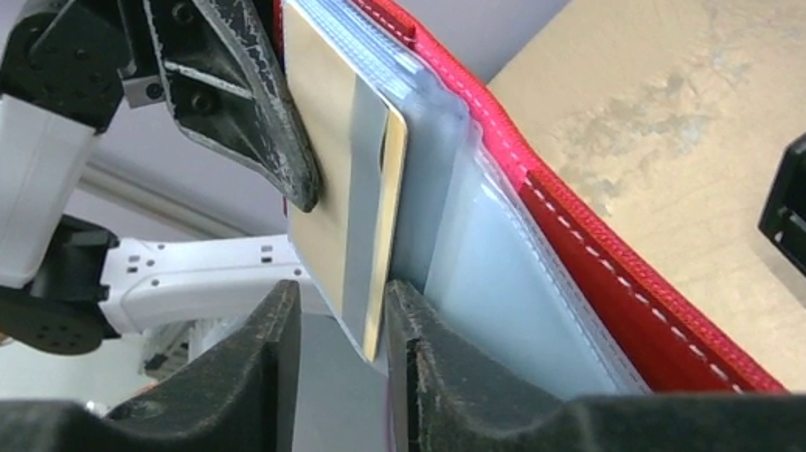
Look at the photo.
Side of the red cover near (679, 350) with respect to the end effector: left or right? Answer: right
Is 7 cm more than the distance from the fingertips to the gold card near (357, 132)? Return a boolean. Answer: true
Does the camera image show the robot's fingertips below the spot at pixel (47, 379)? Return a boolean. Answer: false
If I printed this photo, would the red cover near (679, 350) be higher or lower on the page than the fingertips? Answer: lower
